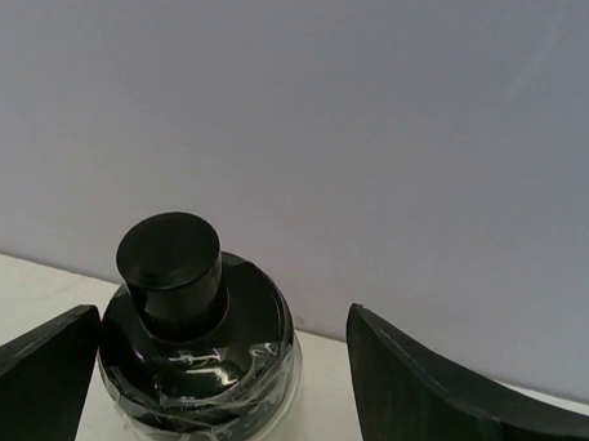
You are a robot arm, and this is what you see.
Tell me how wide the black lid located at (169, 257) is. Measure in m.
Around 0.024 m
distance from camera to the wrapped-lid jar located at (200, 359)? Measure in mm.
Around 129 mm
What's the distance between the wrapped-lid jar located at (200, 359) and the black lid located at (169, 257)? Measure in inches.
Around 1.1 in
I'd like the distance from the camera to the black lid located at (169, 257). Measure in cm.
Around 11.7 cm
